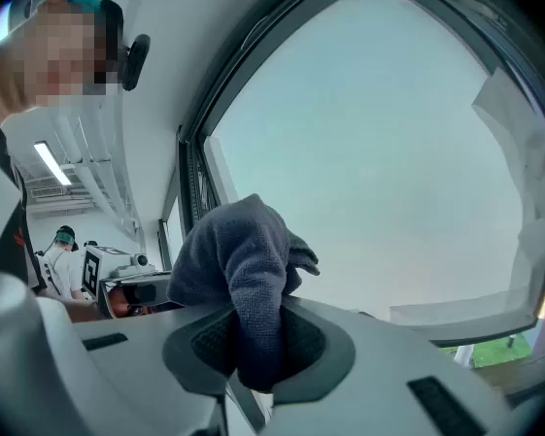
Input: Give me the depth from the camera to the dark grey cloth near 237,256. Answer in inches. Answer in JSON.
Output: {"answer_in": 3.4}
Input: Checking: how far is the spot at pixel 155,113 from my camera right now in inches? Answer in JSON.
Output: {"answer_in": 16.7}
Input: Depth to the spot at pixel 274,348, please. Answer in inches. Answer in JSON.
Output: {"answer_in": 2.9}
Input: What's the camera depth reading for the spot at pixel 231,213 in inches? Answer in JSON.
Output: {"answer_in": 3.7}
